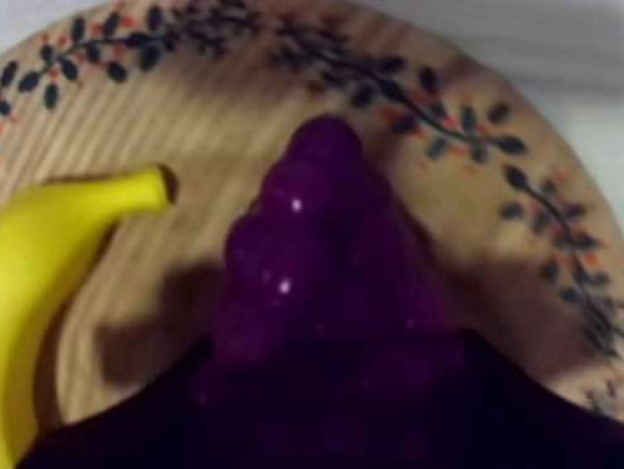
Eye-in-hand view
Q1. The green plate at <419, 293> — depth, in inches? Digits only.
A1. Not in view.

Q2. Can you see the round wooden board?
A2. Yep.

